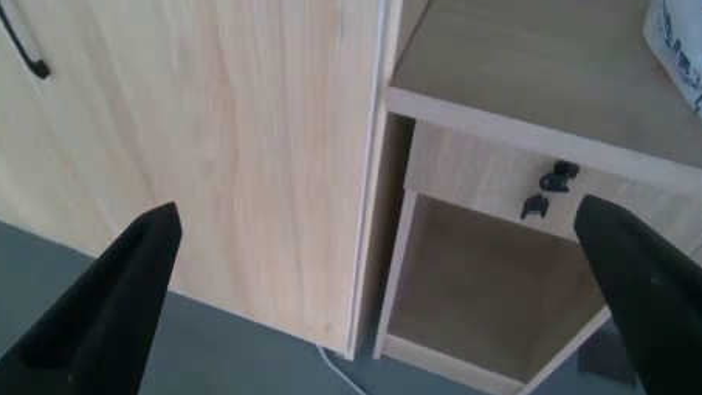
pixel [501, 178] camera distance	51.9 centimeters
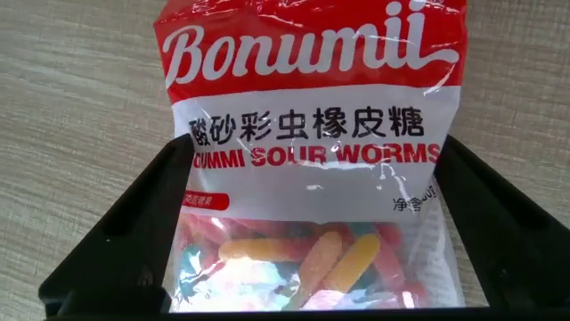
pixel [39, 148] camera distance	15.7 centimeters
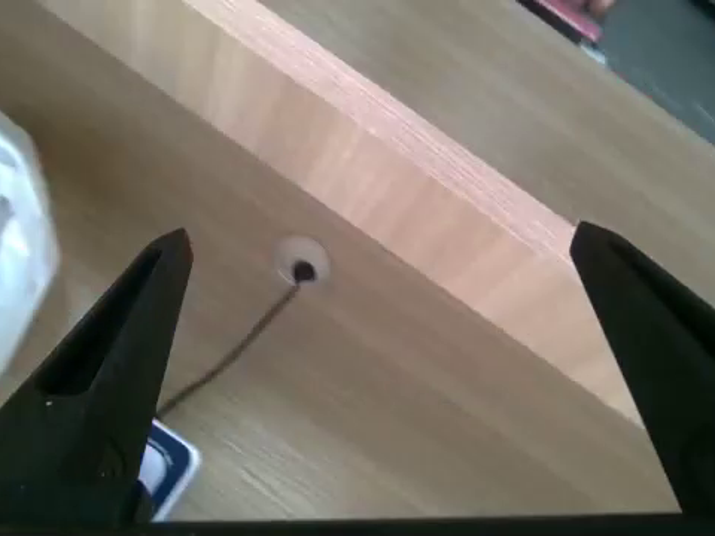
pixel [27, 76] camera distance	47.6 centimeters
